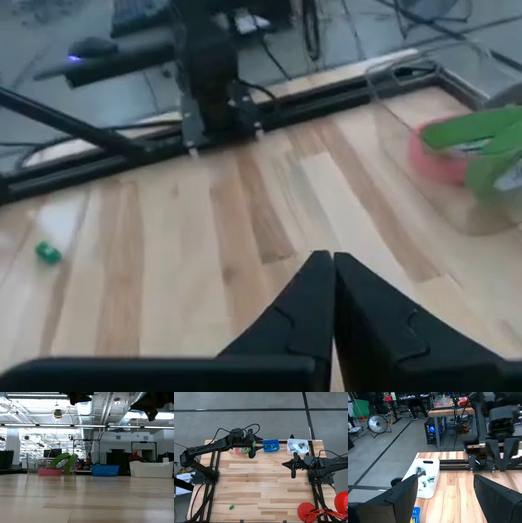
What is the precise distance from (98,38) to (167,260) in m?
0.732

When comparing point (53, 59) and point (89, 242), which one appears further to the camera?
point (53, 59)

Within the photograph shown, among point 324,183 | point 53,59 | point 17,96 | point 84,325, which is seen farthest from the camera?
point 53,59

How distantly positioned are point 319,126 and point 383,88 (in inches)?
5.18

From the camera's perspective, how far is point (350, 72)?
82.1 centimetres

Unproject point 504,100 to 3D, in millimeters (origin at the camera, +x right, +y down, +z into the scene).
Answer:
(338, -132, 579)

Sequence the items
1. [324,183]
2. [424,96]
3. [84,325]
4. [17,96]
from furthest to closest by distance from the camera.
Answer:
[424,96] → [17,96] → [324,183] → [84,325]

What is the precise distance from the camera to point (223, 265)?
0.487 m

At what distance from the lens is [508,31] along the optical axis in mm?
2975

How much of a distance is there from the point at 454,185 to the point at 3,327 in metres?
0.500

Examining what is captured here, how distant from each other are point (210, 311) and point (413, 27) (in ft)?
11.380

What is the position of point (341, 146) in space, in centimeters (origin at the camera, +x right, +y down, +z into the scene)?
(11.7, -7.2, 62.6)

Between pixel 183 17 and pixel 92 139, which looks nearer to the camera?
pixel 183 17

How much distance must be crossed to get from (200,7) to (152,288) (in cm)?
37.3

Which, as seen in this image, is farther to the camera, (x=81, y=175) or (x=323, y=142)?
(x=81, y=175)

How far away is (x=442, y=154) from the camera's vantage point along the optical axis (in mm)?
431

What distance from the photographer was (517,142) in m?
0.373

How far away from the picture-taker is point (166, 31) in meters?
1.102

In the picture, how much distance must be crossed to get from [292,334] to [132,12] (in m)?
1.313

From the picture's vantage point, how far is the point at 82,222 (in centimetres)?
61.5

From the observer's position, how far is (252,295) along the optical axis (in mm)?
441

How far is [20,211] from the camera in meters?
0.679

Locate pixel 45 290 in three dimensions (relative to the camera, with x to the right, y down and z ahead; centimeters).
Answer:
(-24.7, 10.8, 52.0)
